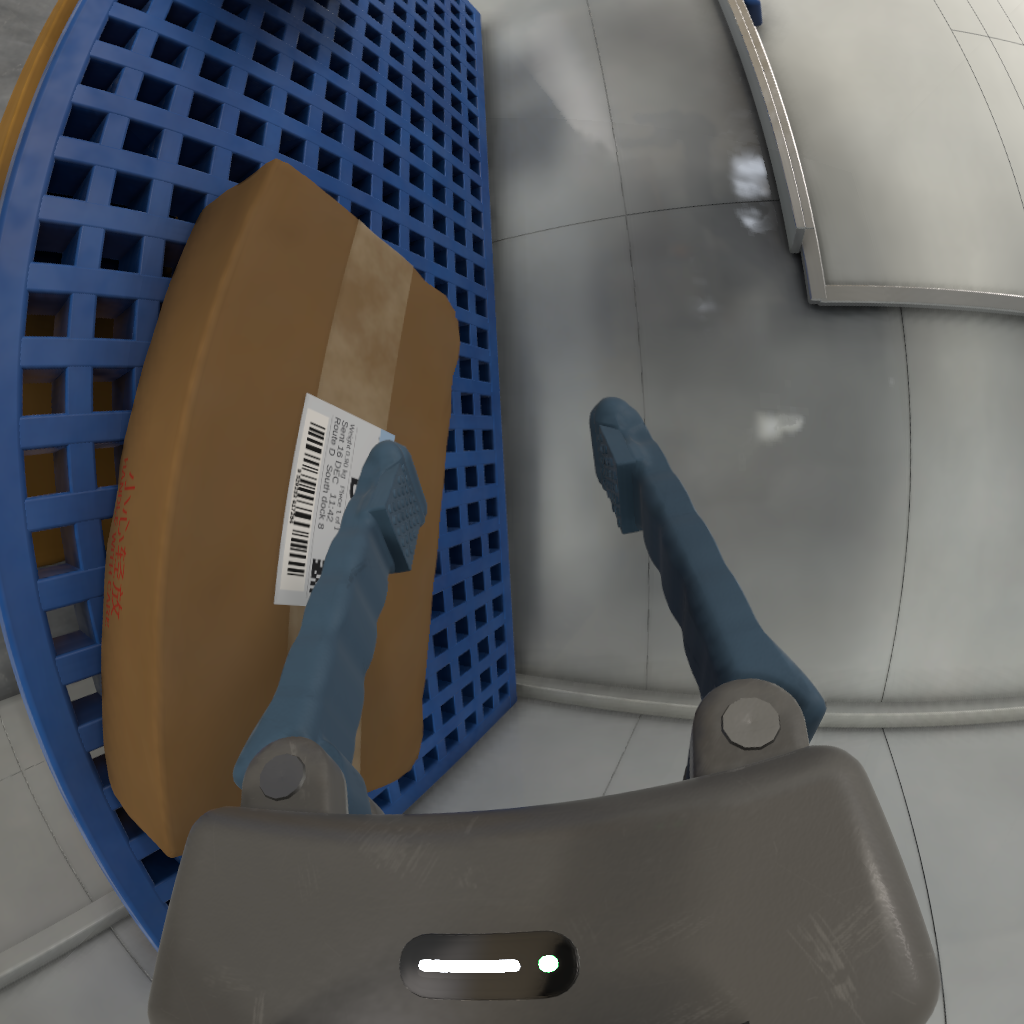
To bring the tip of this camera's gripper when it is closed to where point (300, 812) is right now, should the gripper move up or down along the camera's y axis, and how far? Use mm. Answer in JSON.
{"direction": "down", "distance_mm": 61}

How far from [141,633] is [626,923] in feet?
0.65

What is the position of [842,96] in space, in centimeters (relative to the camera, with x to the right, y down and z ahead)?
(37.3, -46.9, 33.8)

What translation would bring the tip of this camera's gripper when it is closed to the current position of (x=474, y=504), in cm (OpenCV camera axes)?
(-3.7, 1.0, 35.2)

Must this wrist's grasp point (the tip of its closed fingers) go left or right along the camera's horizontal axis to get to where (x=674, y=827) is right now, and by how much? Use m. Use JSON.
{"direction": "right", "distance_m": 0.021}

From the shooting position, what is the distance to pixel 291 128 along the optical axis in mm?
265

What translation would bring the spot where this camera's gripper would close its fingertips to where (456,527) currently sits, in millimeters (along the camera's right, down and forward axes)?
(-52, 33, 320)

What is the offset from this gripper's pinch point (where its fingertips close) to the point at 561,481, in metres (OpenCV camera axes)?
(0.061, -0.018, 0.410)

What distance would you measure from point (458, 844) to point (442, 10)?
76.8cm

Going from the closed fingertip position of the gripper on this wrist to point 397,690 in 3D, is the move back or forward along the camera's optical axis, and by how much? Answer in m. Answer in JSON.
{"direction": "forward", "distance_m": 0.109}

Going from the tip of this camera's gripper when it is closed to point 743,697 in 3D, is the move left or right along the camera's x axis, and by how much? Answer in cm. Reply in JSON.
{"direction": "right", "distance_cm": 3.9}

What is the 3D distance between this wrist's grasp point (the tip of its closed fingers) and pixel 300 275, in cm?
14.5

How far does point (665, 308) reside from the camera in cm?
49.9

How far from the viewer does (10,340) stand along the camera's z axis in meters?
0.14

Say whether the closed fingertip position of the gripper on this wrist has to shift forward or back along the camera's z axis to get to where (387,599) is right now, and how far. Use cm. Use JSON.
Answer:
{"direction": "forward", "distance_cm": 10.4}

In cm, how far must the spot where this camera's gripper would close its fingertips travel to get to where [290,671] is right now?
10.5

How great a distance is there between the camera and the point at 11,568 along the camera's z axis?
14.3 centimetres

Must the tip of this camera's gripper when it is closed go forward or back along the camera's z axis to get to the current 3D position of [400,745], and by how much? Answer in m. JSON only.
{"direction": "forward", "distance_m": 0.109}

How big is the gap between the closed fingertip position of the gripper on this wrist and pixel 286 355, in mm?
121

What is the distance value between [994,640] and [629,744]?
45.7 centimetres
